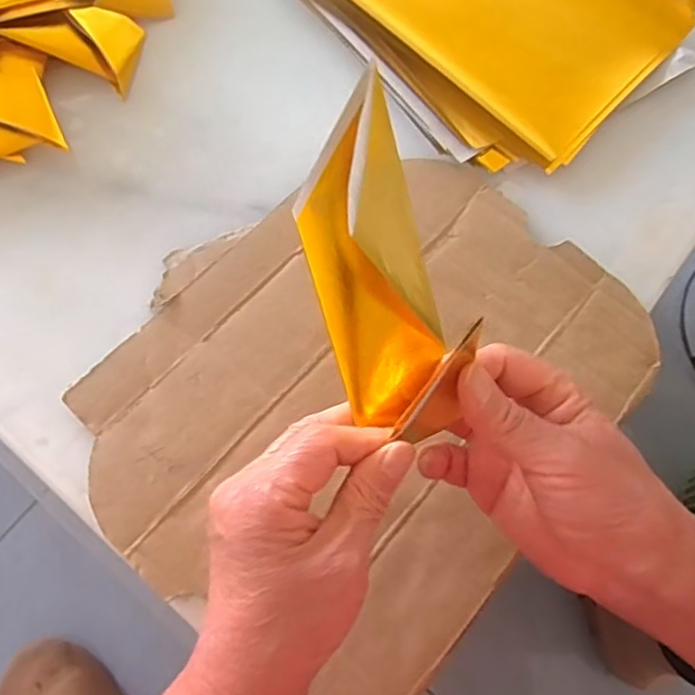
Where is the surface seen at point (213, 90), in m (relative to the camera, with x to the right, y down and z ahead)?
(-0.094, -0.179, 0.449)

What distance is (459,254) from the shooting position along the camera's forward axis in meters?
0.429

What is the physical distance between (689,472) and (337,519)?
789 millimetres

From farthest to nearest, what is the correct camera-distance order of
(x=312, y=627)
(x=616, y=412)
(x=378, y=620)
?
(x=616, y=412), (x=378, y=620), (x=312, y=627)

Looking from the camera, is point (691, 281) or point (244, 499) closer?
point (244, 499)

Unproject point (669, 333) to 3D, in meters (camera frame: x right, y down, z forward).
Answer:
(0.432, -0.020, 0.916)

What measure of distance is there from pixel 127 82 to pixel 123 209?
0.097 meters

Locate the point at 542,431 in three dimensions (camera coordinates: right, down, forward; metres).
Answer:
(0.082, 0.035, 0.288)

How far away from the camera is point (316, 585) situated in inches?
10.16

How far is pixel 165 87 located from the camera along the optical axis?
0.450 m

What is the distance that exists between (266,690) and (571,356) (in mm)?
259

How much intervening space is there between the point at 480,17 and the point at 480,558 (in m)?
0.394

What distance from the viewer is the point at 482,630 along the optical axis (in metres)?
0.823

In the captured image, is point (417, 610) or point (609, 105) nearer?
point (417, 610)

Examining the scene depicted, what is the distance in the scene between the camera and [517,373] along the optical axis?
0.996 ft

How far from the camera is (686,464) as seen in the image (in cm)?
91.0

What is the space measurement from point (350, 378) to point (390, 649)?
5.88 inches

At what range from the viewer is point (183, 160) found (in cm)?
43.4

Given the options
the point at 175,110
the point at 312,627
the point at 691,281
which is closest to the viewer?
the point at 312,627

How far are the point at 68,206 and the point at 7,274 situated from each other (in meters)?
0.058

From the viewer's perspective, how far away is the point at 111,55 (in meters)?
0.437

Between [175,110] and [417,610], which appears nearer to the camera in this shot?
[417,610]

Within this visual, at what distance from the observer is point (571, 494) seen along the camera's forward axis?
11.04 inches
